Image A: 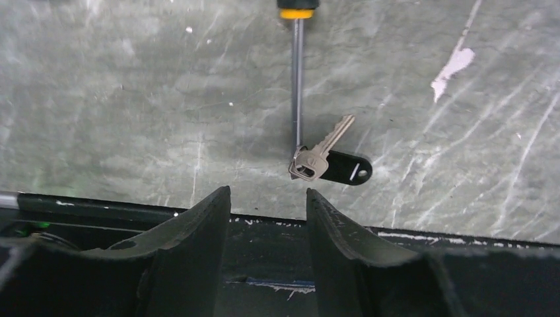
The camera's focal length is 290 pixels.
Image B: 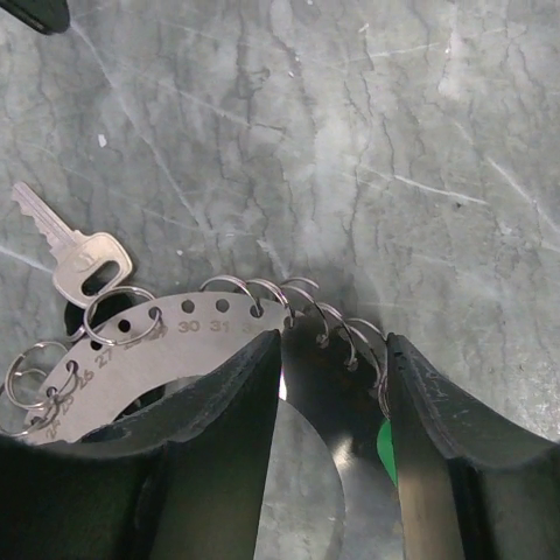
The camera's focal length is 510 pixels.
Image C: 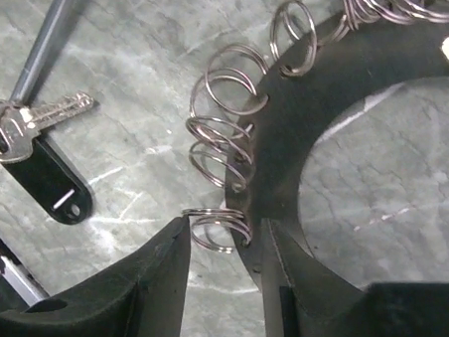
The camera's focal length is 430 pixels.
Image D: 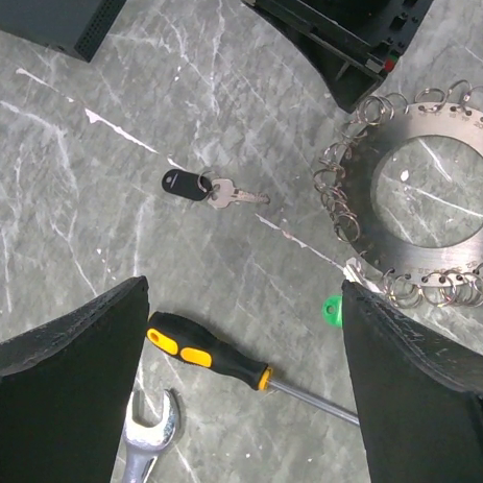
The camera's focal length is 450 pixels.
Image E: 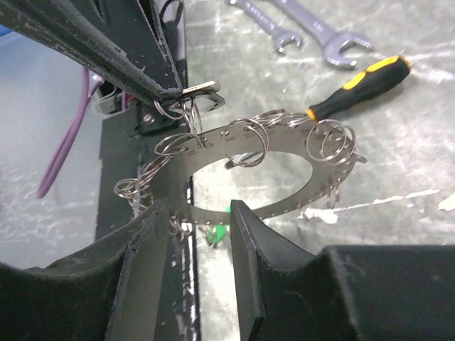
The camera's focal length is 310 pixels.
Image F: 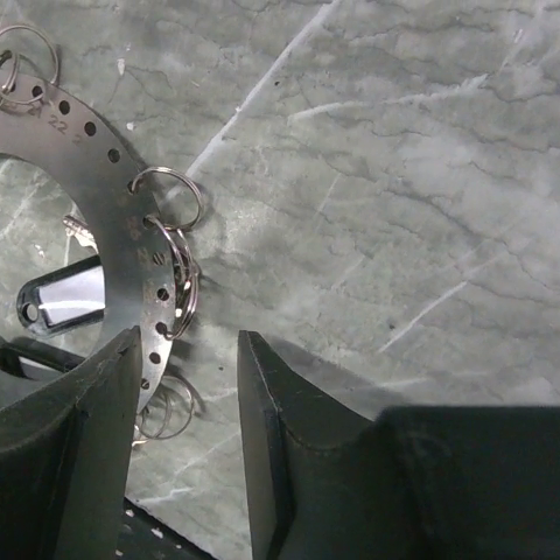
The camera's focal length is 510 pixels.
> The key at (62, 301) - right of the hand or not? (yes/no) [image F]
No
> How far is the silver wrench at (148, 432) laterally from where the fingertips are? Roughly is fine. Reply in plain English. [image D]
With respect to the gripper tips, the lateral displacement of the silver wrench at (148, 432) is 79 mm left.
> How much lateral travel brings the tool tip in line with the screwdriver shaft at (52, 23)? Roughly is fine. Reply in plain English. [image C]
The left/right gap between the gripper fingers and the screwdriver shaft at (52, 23) measures 61 mm left.
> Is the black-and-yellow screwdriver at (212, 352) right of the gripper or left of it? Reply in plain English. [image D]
Measured against the claw, the black-and-yellow screwdriver at (212, 352) lies left.
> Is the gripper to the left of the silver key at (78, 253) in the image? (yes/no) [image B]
No
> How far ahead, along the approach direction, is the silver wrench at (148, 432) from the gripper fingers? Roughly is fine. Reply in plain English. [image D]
For the fingertips to be even with the silver wrench at (148, 432), the arm must advance 16 mm.
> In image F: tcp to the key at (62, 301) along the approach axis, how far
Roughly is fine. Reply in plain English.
Measured along the approach axis, the fingertips are short of the key at (62, 301) by 27 mm.
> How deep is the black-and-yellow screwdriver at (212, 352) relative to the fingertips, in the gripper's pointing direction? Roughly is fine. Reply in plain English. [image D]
The axial distance from the jaws to the black-and-yellow screwdriver at (212, 352) is 58 mm.
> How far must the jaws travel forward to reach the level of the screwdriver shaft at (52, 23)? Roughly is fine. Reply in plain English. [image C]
Counting only the direction the gripper points, the screwdriver shaft at (52, 23) is ahead of the jaw tips by 54 mm.
